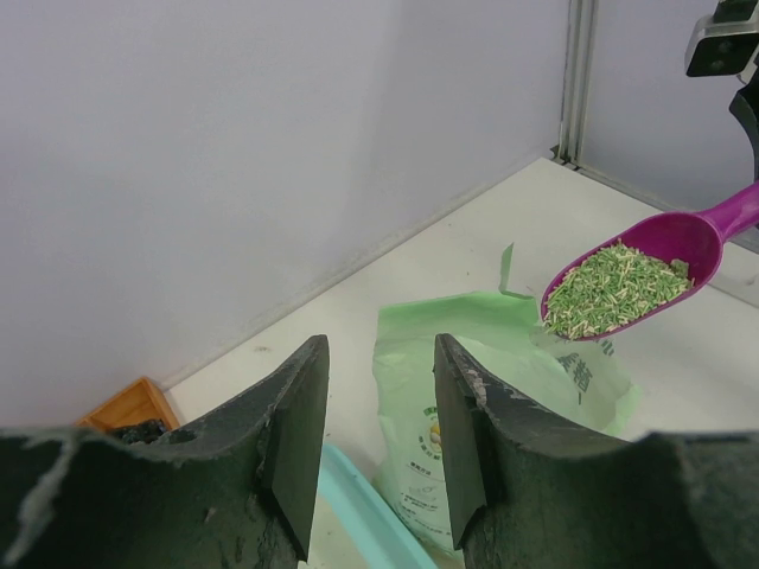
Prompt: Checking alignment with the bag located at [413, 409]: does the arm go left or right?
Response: right

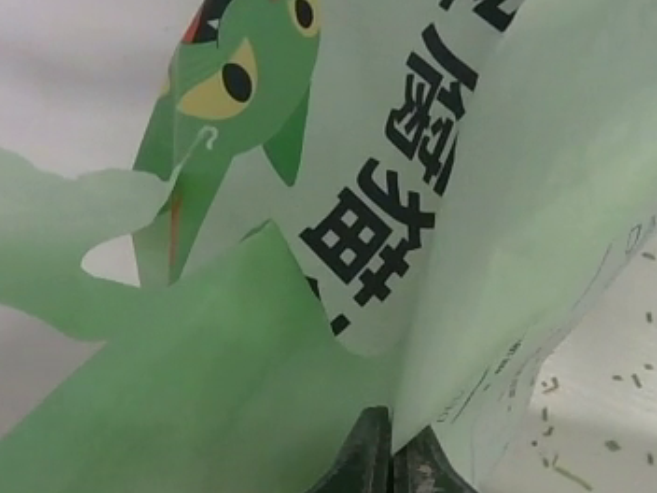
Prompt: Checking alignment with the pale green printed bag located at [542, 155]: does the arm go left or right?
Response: right

